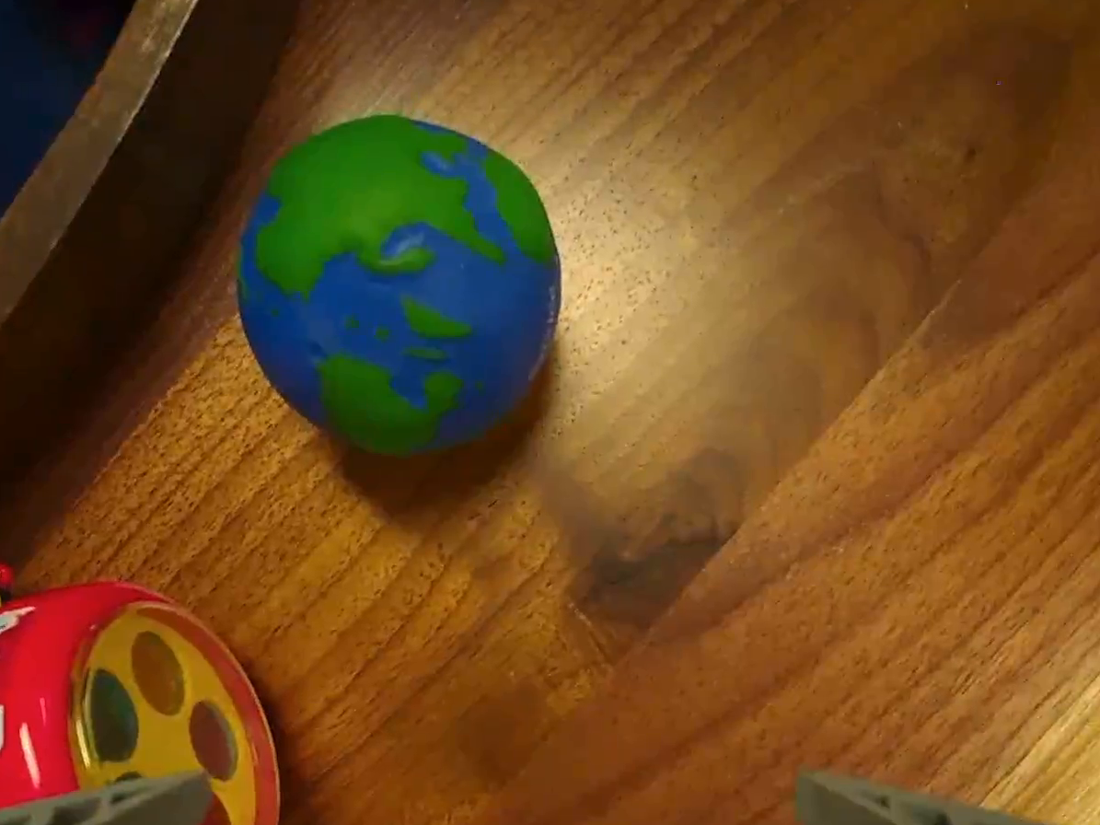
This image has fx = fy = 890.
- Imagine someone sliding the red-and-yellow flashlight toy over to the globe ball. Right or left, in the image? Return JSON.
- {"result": "right"}
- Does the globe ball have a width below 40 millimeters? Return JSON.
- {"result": false}
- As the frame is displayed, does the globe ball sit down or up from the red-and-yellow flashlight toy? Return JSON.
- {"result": "up"}
